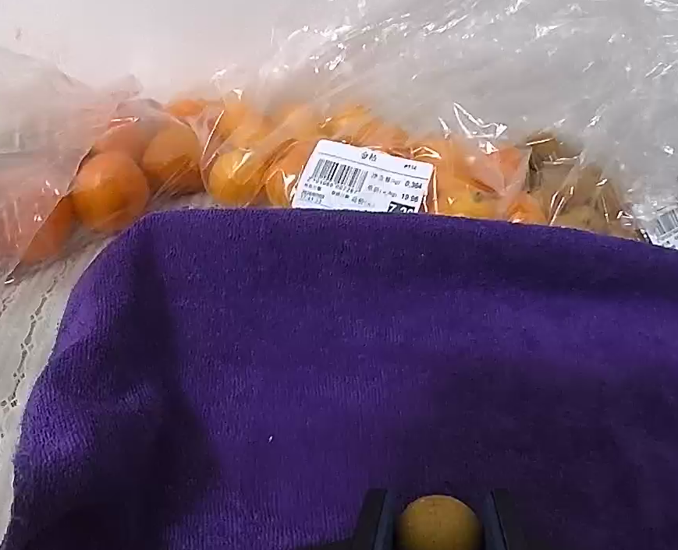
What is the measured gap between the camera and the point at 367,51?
0.251 metres

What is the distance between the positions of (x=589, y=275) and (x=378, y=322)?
0.301 feet

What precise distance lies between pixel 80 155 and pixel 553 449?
0.235 meters

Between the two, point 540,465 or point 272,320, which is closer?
point 540,465

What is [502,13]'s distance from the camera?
9.37 inches

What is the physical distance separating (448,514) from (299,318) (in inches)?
3.48

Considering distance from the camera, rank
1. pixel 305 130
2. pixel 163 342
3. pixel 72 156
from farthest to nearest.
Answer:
pixel 305 130, pixel 72 156, pixel 163 342

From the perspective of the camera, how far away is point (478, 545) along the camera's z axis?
99 millimetres

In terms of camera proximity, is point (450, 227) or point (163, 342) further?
point (450, 227)

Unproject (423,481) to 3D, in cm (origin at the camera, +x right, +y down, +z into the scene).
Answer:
(2.4, 6.1, 13.0)

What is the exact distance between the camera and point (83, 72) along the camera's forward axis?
0.268 metres

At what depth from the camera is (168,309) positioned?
0.159 meters

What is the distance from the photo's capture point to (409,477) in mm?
131

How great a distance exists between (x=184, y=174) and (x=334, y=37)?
0.111m

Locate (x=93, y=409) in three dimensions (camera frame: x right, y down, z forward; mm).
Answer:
(-65, 30, 109)

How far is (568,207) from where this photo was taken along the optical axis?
214mm

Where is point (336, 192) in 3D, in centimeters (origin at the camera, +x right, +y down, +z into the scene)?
(-0.2, -3.7, 21.1)

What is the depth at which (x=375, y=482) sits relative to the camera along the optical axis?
0.130 meters

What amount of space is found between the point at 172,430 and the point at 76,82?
17.3cm

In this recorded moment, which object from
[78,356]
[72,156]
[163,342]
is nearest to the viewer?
[78,356]

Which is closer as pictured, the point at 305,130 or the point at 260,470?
the point at 260,470

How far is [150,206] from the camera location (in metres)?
0.229

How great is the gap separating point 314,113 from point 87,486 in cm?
19.9
